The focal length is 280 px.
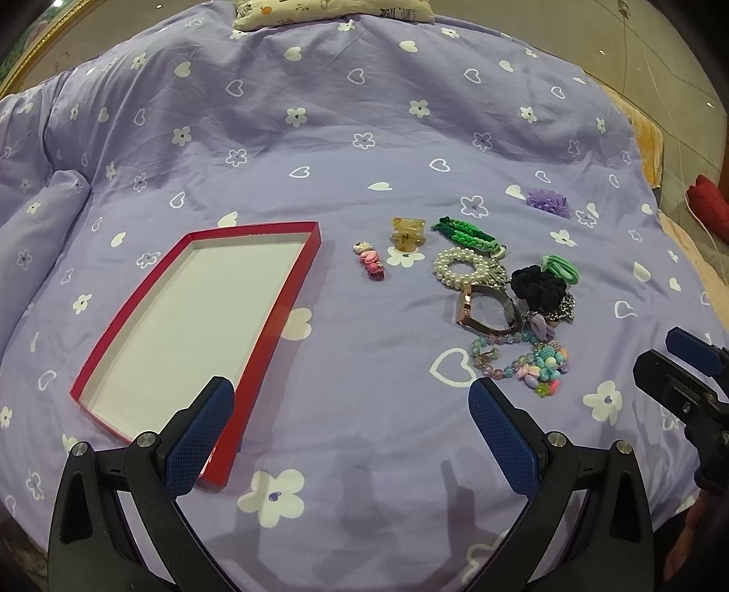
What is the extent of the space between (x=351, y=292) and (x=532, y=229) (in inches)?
10.93

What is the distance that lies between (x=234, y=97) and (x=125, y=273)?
381 millimetres

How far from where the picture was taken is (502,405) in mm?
83

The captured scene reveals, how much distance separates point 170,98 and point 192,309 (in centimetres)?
47.9

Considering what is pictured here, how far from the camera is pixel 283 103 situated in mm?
440

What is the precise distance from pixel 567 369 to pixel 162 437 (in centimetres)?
26.8

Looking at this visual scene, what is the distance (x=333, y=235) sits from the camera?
1.141 feet

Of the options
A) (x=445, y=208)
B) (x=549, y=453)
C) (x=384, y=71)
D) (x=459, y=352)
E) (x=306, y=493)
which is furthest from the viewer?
(x=384, y=71)

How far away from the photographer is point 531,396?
0.563 feet

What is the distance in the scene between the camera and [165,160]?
436mm

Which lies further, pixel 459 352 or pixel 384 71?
pixel 384 71

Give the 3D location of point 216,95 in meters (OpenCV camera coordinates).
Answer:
(-0.267, -0.403, 0.398)

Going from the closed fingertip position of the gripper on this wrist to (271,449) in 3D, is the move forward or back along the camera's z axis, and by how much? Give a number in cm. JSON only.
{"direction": "forward", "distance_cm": 3.3}

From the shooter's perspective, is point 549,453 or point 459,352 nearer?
point 549,453

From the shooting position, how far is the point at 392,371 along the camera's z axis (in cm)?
20.6

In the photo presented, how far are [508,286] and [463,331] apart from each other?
8.8 centimetres

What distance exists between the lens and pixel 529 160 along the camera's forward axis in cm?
46.2

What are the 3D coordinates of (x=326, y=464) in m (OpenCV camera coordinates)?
(-0.016, 0.102, 0.153)

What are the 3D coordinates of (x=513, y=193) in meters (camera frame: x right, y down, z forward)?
(0.287, -0.188, 0.414)

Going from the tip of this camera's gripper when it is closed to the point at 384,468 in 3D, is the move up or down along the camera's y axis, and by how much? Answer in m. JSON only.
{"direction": "down", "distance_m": 0.067}

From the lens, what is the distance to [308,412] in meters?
0.184

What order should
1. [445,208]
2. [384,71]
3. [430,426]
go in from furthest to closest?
[384,71] → [445,208] → [430,426]

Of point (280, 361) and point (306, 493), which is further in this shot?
point (280, 361)

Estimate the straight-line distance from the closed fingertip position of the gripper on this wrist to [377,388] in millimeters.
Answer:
74

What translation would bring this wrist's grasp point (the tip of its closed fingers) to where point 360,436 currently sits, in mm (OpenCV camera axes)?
(6, 54, 38)

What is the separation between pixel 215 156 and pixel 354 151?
10.73 inches

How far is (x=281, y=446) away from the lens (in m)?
0.165
